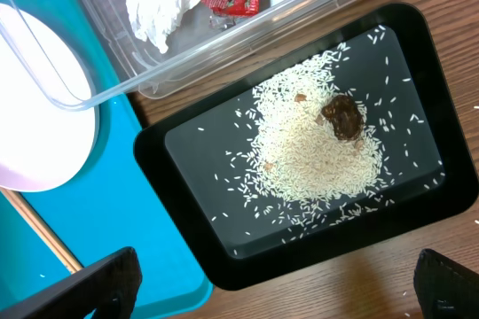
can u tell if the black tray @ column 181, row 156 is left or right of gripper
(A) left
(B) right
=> (A)
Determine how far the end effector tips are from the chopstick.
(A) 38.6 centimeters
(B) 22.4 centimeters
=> (A)
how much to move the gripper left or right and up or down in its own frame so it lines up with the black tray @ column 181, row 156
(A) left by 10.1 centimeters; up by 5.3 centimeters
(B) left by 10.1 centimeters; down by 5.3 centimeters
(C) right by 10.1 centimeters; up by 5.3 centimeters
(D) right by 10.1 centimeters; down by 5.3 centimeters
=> (B)
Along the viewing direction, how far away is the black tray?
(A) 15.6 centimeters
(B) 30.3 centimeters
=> (B)
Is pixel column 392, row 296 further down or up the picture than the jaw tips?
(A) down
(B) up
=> (A)
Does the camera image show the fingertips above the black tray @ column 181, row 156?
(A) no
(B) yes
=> (A)
